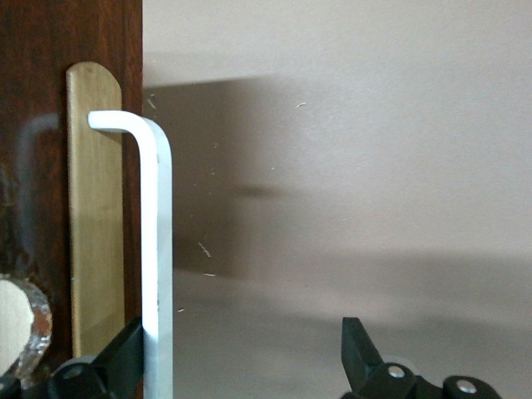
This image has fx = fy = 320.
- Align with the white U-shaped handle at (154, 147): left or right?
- left
